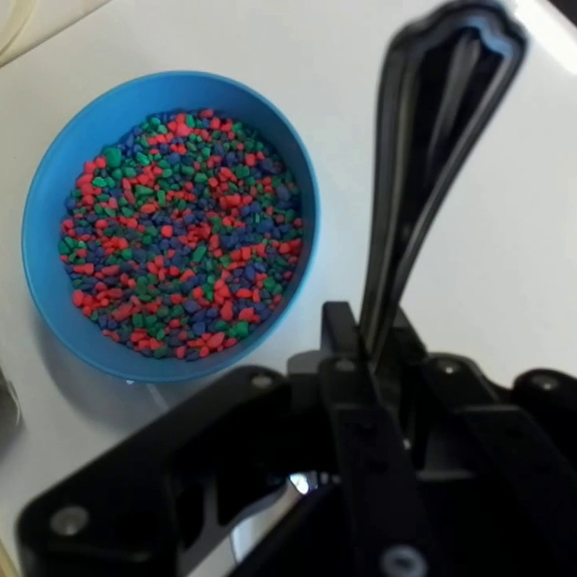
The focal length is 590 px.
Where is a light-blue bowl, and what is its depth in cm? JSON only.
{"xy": [169, 90], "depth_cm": 34.2}
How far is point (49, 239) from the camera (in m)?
0.35
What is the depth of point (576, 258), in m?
0.33
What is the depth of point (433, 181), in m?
0.12
